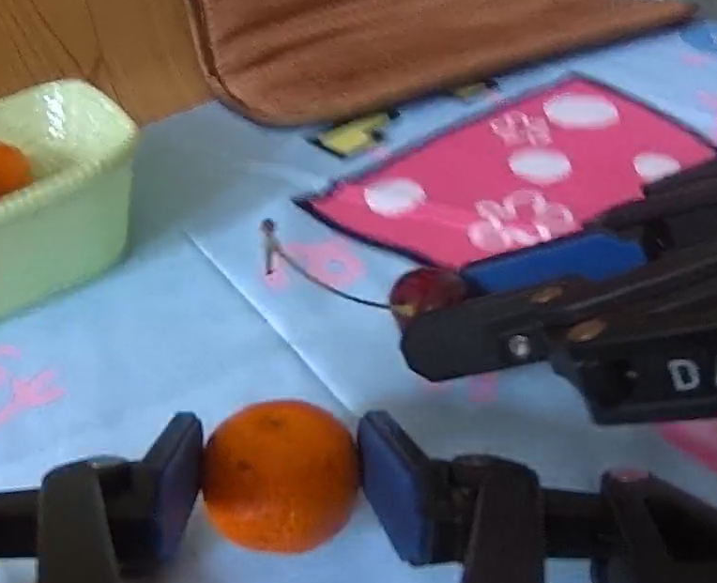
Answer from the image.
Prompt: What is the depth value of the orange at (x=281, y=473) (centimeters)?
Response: It's roughly 13.6 cm from the lens.

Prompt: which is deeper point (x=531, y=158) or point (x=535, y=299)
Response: point (x=531, y=158)

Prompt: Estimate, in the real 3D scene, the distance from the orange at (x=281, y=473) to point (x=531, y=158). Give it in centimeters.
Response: Straight line: 23.2 cm.

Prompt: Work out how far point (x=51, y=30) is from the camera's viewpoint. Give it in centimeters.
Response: 40.7 cm from the camera.

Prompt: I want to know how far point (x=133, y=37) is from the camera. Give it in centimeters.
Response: Point (x=133, y=37) sits about 44.2 cm away.

